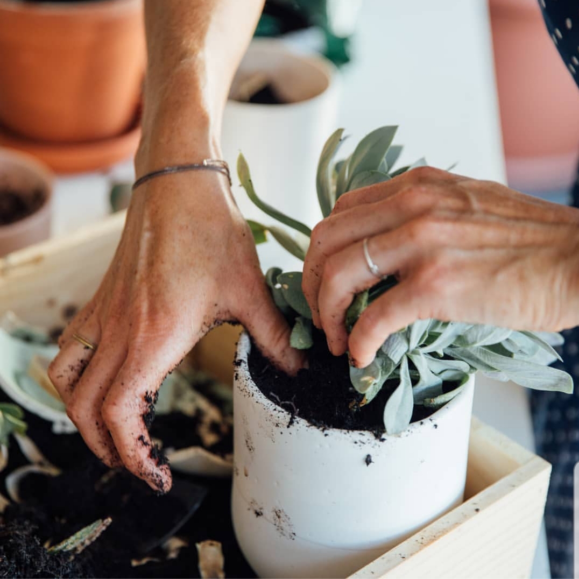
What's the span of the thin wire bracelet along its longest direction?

~5.2 cm.

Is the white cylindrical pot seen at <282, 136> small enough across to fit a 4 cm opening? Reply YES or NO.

NO.

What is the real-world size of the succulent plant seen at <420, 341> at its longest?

~20.0 cm.

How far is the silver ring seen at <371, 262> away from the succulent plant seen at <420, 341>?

~6.3 cm.

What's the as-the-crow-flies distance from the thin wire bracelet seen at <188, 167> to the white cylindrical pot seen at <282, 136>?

~19.7 cm.

